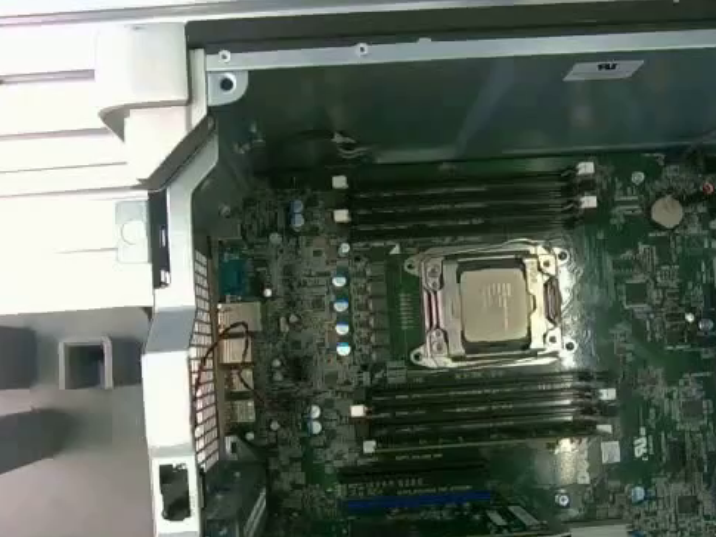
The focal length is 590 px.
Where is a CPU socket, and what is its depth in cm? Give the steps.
Position in the image: (490, 295)
Opposite edges: (424, 309), (559, 300)
Apparent size = √((559 - 424)² + (309 - 300)²) = 135 px
Real size ≈ 8.3 cm
Depth = focal length · real size / apparent size = 590 · 8.3 / 135 = 36.3 cm
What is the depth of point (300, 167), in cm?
35.4
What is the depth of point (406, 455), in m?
0.35
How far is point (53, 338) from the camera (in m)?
0.36
